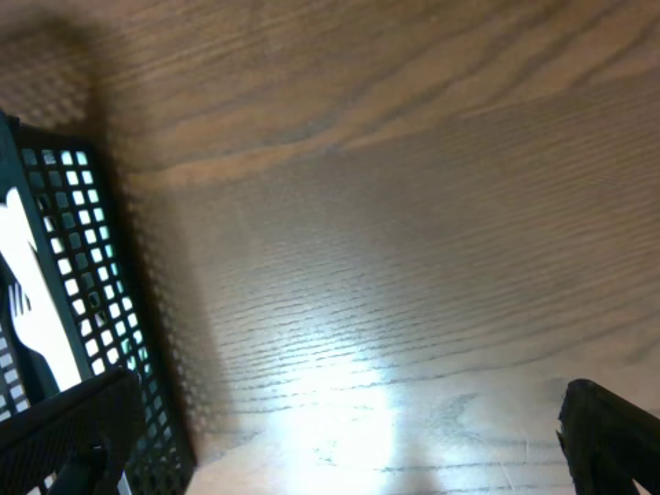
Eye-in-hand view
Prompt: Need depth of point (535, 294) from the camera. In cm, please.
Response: 28.2 centimetres

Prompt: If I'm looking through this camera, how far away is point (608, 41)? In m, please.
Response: 0.247 metres

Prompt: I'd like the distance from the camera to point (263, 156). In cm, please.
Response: 29.4 centimetres

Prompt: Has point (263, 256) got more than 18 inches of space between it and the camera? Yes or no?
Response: no

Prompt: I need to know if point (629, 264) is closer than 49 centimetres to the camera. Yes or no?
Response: yes

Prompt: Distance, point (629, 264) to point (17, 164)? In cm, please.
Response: 35.1 centimetres

